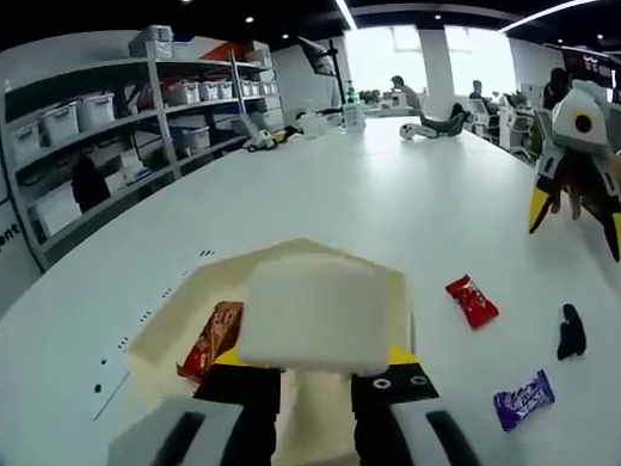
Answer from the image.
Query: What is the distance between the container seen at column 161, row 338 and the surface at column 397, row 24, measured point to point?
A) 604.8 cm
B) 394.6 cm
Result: A
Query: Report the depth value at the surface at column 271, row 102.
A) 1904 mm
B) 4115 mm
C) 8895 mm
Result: B
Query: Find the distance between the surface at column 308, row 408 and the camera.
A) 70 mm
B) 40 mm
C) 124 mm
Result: C
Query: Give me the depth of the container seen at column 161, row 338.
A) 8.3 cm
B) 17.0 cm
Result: B
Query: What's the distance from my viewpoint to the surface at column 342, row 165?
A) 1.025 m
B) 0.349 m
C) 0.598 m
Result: C
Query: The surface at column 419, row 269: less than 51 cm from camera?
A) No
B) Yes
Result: B
